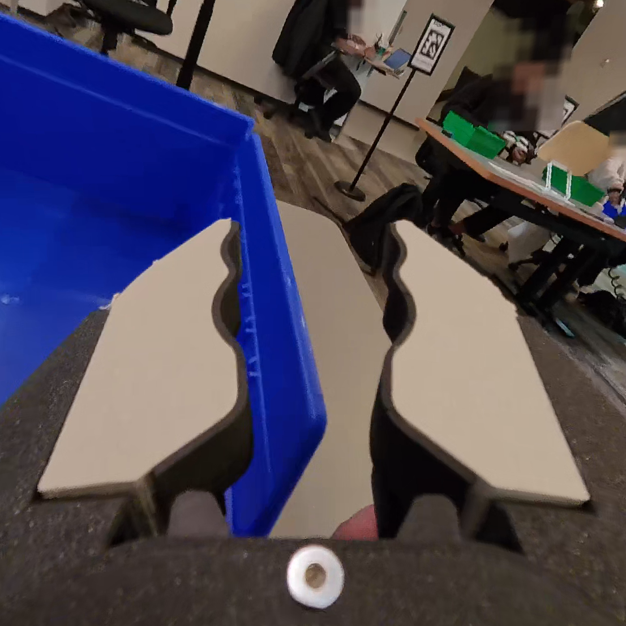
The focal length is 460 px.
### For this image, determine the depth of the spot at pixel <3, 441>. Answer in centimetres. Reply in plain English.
The distance between the lens and the spot at pixel <3, 441> is 6.9cm.

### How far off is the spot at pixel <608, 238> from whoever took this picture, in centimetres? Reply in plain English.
Measured from the camera, the spot at pixel <608, 238> is 229.6cm away.

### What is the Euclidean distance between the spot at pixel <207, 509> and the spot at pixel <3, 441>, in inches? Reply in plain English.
Taking depth into account, the spot at pixel <207, 509> and the spot at pixel <3, 441> are 1.3in apart.

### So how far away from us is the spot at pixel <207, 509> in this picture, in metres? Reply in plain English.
The depth of the spot at pixel <207, 509> is 0.061m.

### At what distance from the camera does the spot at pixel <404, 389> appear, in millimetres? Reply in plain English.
Seen from the camera, the spot at pixel <404, 389> lies at a depth of 78mm.

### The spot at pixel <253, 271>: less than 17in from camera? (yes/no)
yes

